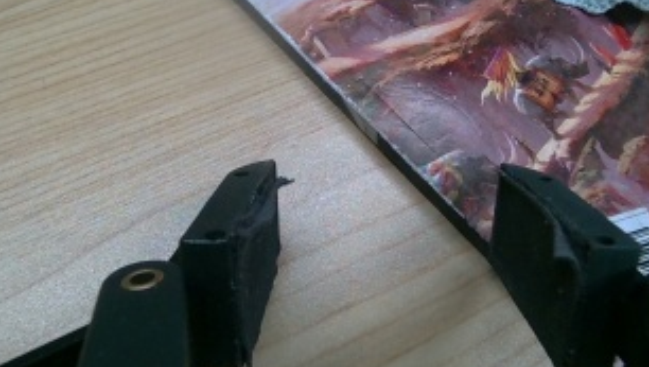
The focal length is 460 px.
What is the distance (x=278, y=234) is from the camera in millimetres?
108

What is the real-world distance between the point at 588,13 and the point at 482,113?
0.198 ft

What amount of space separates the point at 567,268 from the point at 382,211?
5.3 cm

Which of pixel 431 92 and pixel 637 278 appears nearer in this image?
pixel 637 278

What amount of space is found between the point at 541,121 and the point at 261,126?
78 mm

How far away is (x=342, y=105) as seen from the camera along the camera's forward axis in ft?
0.417

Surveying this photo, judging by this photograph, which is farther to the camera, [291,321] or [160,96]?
[160,96]

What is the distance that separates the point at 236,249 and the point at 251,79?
74 millimetres

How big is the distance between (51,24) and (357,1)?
0.090 m

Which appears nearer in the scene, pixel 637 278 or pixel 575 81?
pixel 637 278

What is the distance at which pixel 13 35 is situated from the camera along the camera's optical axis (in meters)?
0.131

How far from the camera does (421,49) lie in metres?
0.135

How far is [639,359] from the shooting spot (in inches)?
2.44

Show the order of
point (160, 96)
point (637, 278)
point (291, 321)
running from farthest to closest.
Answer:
1. point (160, 96)
2. point (291, 321)
3. point (637, 278)

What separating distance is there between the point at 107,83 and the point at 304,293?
78mm

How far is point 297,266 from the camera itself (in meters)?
0.108

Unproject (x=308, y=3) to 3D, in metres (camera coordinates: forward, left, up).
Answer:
(0.140, 0.005, 0.055)

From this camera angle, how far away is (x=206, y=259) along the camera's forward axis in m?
0.068

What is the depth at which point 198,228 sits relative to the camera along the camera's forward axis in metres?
0.071

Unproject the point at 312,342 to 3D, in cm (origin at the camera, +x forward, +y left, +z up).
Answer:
(10.0, 0.2, -3.4)

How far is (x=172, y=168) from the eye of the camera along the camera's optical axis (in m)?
0.116

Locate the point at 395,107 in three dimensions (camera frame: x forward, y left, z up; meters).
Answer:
(0.125, -0.019, 0.021)

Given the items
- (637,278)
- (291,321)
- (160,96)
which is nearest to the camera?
(637,278)
